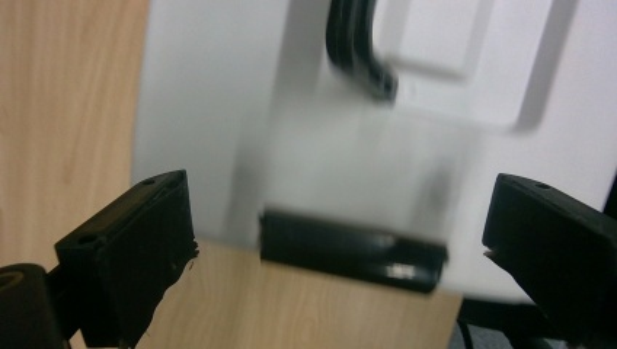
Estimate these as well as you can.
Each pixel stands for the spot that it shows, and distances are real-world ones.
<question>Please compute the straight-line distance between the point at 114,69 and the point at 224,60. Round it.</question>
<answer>about 19 centimetres</answer>
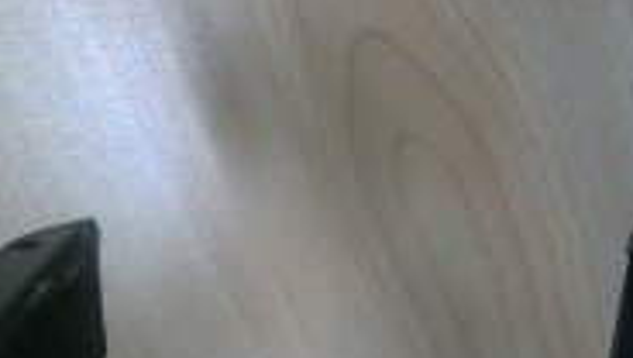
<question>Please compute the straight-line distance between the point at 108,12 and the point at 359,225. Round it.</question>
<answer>about 6 centimetres</answer>
